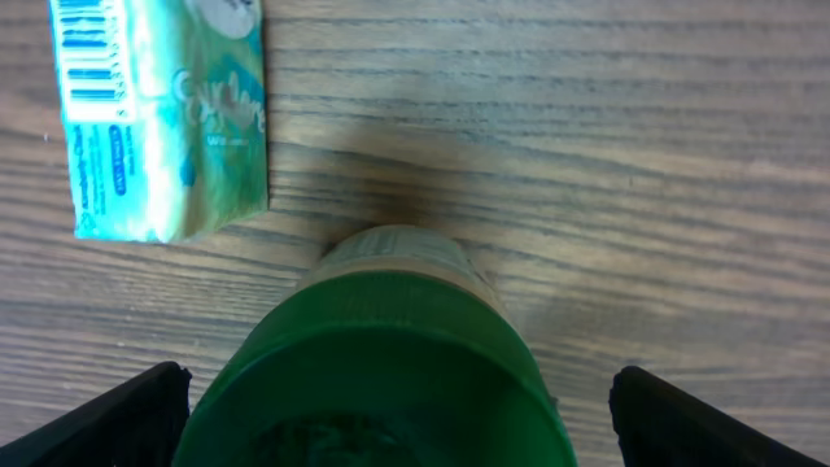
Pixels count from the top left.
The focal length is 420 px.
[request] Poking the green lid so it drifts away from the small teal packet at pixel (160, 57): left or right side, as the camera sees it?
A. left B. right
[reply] A. left
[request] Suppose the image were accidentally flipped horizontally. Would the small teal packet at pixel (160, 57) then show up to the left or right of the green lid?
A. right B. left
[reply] A. right
